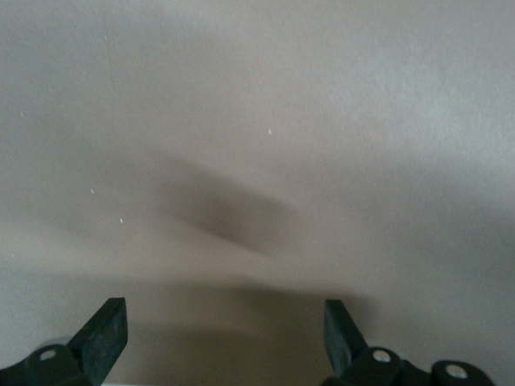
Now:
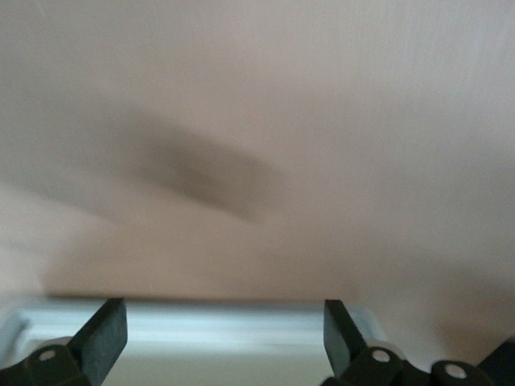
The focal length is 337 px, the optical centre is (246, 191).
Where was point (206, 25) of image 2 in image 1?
[254, 254]
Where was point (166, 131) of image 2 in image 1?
[214, 323]
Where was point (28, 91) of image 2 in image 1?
[106, 289]
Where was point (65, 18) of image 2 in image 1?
[146, 244]
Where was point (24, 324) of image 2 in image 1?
out of view
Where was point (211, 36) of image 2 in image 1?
[258, 261]
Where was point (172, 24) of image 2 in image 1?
[228, 252]
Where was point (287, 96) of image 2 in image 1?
[316, 303]
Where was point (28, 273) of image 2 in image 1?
out of view
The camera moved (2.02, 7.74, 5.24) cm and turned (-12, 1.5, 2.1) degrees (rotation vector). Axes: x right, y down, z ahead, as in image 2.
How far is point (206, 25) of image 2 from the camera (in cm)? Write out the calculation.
In image 1: (254, 254)
Lens distortion: small
With the camera's turn undone = (254, 254) rotated by (12, -1.5, -2.1) degrees = (246, 183)
Disparity in y = 183 - 25 = 158 px
Pixels from centre = 183 - 191 = -8 px
Depth = (focal length * move down - pixels from centre * move ahead) / disparity = (337 * 7.74 - (-8) * 5.24) / 158 = (2608.38 - (-41.92)) / 158 = 2650.3 / 158 = 16.8 cm
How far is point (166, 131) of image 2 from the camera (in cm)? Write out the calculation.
In image 1: (214, 323)
Lens distortion: small
With the camera's turn undone = (214, 323) rotated by (12, -1.5, -2.1) degrees = (210, 248)
Disparity in y = 248 - 131 = 117 px
Pixels from centre = 248 - 191 = 57 px
Depth = (focal length * move down - pixels from centre * move ahead) / disparity = (337 * 7.74 - 57 * 5.24) / 117 = (2608.38 - 298.68) / 117 = 2309.7 / 117 = 19.7 cm
